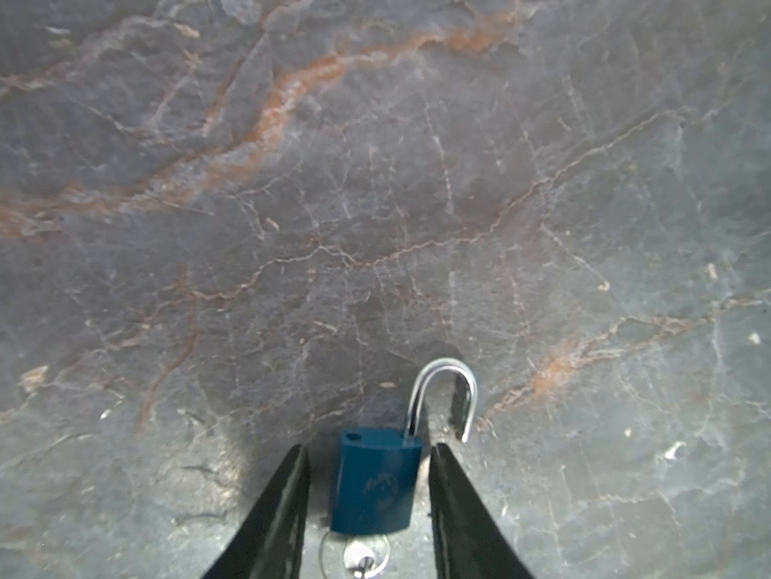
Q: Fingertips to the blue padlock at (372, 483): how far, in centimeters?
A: 0.6 cm
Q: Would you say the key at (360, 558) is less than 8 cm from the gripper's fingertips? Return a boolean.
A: true
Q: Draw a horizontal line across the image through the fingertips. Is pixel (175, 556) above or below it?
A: below
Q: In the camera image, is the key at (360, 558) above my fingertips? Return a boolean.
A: false
